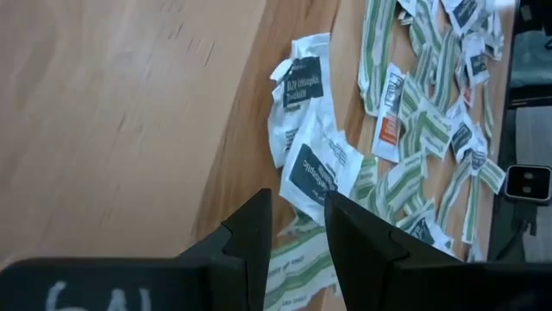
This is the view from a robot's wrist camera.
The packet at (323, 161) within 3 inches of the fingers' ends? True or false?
True.

